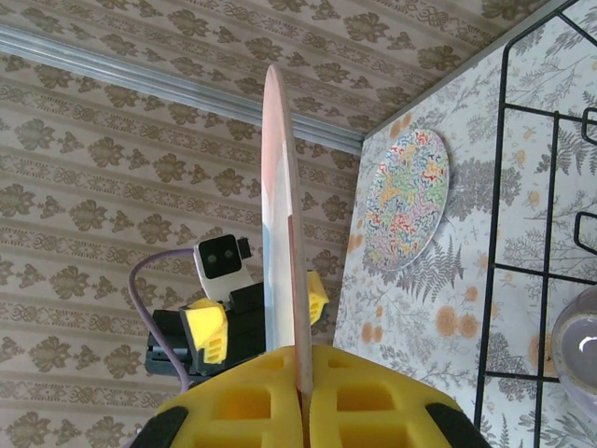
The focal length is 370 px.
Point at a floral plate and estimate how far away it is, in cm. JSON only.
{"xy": [408, 198], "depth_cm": 63.3}
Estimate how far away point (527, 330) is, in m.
0.372
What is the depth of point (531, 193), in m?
0.403
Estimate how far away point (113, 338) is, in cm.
74.9
